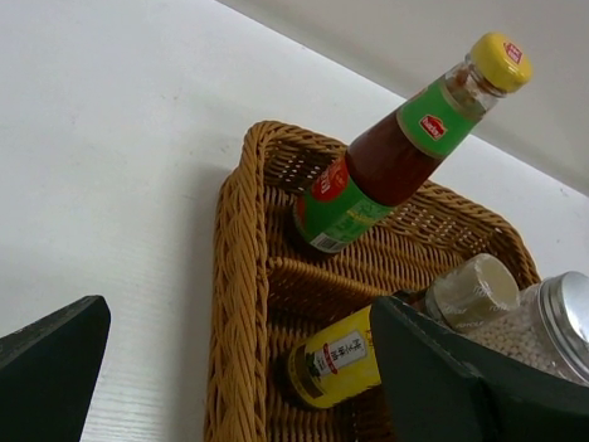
**Give me the range from the camera to the yellow bottle near (344, 354). (Unit: cm)**
Roughly 26.1 cm

**What depth does the camera see the spot at pixel (253, 77) at? (Unit: cm)**
Roughly 48.6 cm

**Tell me the distance from the camera to the spot at pixel (224, 418). (Unit: cm)**
Roughly 25.2 cm

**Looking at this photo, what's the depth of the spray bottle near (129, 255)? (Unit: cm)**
No spray bottle visible

